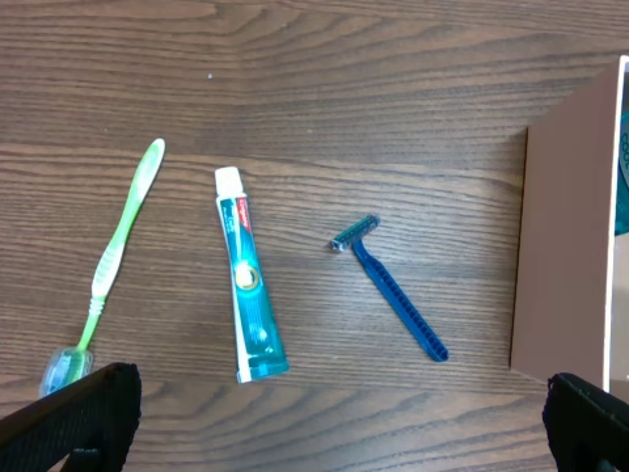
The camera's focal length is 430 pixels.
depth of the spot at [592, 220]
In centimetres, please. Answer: Approx. 22.2 cm
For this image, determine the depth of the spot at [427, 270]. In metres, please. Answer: Approx. 0.305 m
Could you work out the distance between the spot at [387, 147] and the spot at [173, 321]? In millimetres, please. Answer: Approx. 198 mm
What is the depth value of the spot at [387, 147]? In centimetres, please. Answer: Approx. 31.7 cm
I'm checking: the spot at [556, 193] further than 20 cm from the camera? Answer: Yes
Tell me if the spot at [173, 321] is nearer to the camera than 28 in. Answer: Yes
